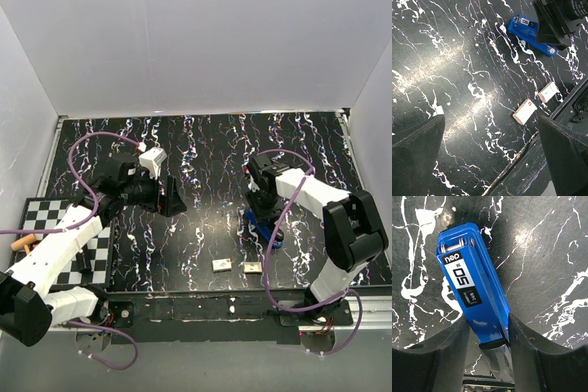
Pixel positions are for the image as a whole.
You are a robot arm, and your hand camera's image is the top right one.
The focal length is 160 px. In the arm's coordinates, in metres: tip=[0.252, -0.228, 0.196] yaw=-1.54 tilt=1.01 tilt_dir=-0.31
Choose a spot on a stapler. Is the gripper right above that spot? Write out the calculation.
Stapler: at (528, 31)
Going straight down, the gripper lands at: (448, 112)
Offset right in the image ≈ 0.168 m
Offset up in the image ≈ 0.184 m
Image right, in the arm's axes = (cos(yaw), sin(yaw)) = (cos(-1.54), sin(-1.54)) = (0.031, -1.000)
Image up, in the arm's axes = (-sin(yaw), cos(yaw)) = (1.000, 0.031)
Move = offset right × image right + offset up × image up = 0.168 × (0.031, -1.000) + 0.184 × (1.000, 0.031) = (0.189, -0.162) m
Goal = tip + move = (0.252, -0.228) + (0.189, -0.162) = (0.441, -0.390) m
Length of the move = √(0.189² + (-0.162)²) = 0.249 m
Lined up (within 0.02 m)? 0.249 ≥ 0.02, so no
